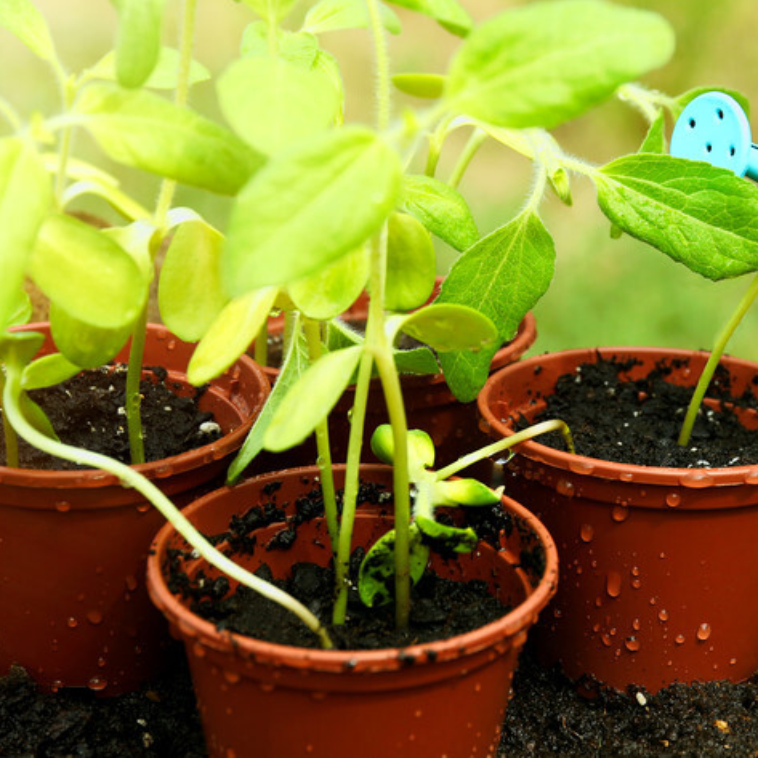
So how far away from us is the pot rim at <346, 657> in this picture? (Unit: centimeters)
Close to 34.4 centimeters.

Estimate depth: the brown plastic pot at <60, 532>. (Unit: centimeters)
I'd estimate 39.9 centimeters.

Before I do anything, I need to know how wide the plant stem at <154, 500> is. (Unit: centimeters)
About 0.3 centimeters.

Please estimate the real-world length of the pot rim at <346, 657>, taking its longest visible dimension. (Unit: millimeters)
I'd guess 74 millimeters.

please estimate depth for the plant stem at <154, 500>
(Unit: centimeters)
It's about 35.9 centimeters away.

